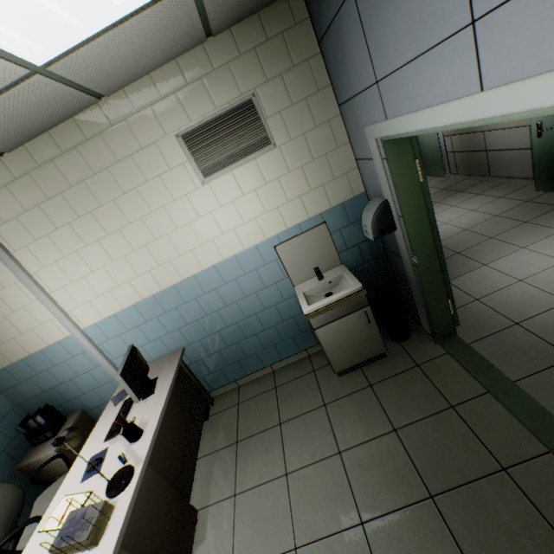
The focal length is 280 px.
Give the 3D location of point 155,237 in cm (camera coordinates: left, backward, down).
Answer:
(123, -280, -40)

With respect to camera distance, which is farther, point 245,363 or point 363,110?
point 245,363

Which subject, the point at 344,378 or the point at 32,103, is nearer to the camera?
the point at 32,103

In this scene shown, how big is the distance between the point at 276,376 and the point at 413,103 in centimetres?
303

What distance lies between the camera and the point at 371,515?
6.25ft

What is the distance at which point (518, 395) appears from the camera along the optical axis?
211 cm

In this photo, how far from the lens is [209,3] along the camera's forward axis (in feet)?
5.83

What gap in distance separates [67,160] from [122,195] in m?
0.50

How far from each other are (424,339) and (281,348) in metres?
1.62

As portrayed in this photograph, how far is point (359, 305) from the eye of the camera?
2648 millimetres

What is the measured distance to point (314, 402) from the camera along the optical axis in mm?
2887

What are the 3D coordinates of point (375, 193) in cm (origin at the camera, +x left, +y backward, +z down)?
(-92, -259, -78)

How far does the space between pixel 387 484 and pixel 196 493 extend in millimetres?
1745

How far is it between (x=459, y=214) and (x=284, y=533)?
5.23 metres

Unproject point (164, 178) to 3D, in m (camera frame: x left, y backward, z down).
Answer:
(1.06, -2.60, -0.92)

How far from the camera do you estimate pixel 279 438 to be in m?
2.72

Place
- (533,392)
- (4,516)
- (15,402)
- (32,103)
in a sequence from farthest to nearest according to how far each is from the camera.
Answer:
(15,402) > (4,516) > (533,392) > (32,103)

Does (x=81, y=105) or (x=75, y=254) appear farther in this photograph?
(x=75, y=254)

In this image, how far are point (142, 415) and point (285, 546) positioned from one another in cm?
153

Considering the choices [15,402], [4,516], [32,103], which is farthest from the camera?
[15,402]

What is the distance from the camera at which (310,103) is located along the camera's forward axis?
8.12 feet

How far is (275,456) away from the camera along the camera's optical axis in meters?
2.57

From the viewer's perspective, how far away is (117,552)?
159 cm
